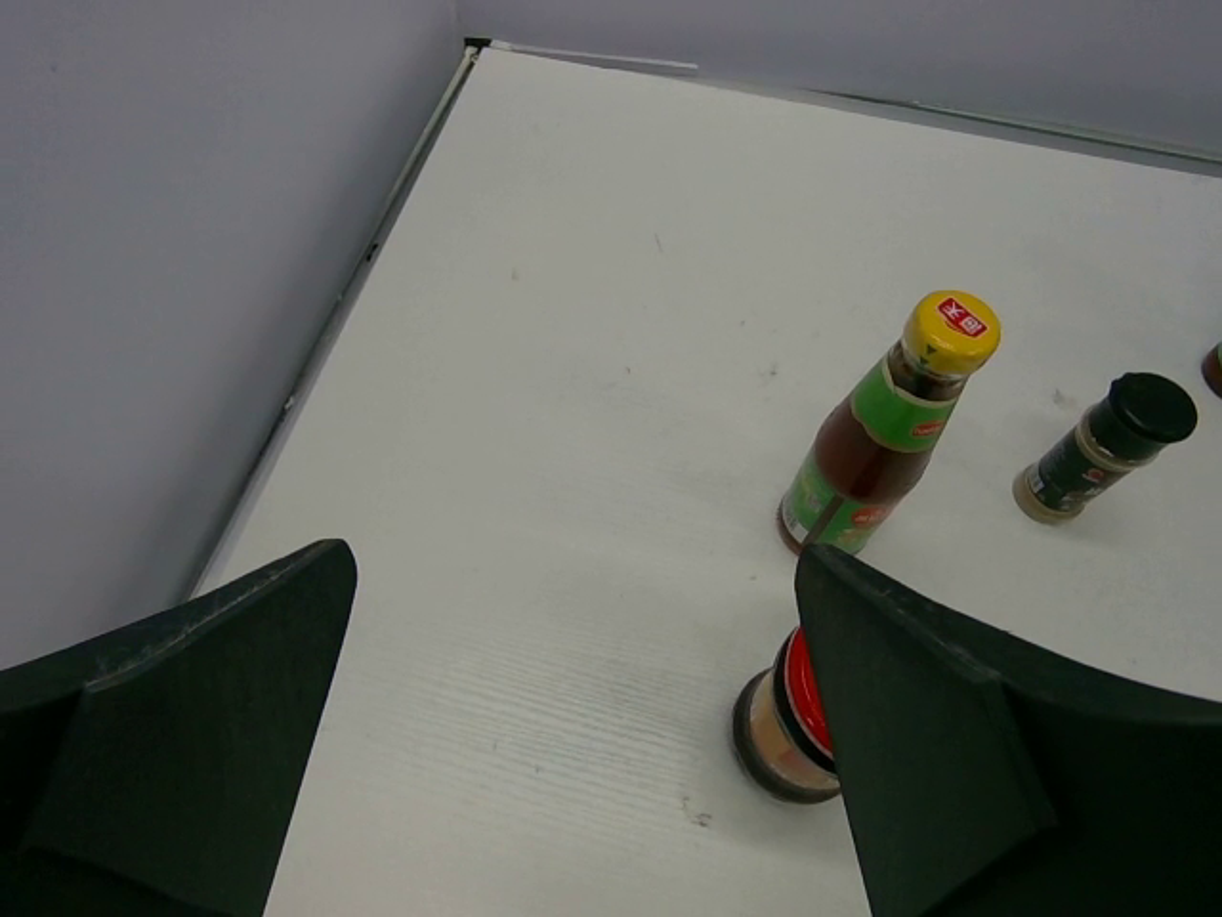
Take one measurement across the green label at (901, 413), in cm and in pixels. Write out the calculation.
Actual size ≈ 3.7 cm
Endpoints: (857, 387), (938, 434)
Size in the image = √((938 - 857)² + (434 - 387)²) = 94 px
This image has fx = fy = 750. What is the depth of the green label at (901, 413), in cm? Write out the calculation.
Distance from the camera = focal length × actual size / size in the image = 750 × 3.7 / 94 = 29.5 cm
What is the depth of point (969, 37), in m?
0.59
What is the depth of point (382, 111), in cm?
56.9
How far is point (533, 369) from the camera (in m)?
0.48
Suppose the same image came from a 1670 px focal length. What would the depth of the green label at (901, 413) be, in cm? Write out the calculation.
Distance from the camera = focal length × actual size / size in the image = 1670 × 3.7 / 94 = 65.7 cm
